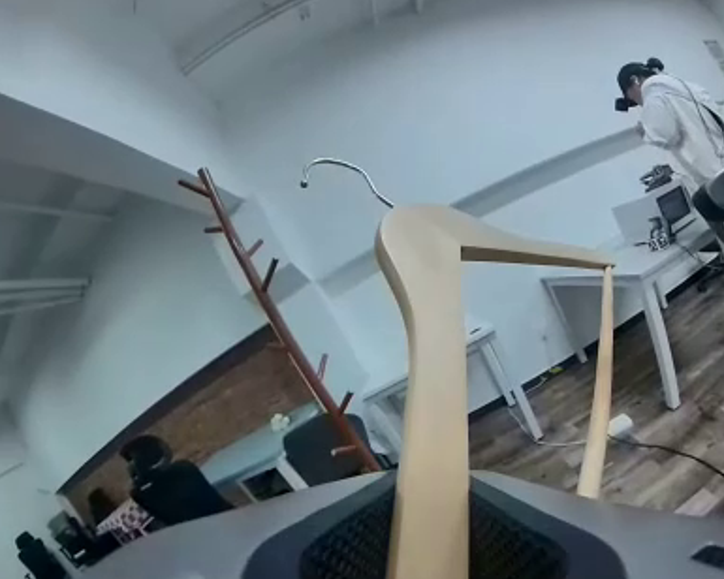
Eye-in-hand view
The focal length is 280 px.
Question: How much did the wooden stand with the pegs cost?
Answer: I can't tell from the photo.

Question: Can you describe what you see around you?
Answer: I see an office-like room with pale walls, a wood-look floor, white desks and dark chairs. A light wooden hanger with a metal hook is close to me, and a reddish-brown stand with pegs is behind it. On the right, a person in a white top and a dark cap is near a desk.

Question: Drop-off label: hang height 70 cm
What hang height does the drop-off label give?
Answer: 70 cm

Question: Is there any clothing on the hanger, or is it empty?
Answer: It's empty.

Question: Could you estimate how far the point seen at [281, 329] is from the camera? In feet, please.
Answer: 2.4 ft

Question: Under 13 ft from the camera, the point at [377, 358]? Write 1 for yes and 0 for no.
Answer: 1

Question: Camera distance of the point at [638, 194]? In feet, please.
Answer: 5.0 ft

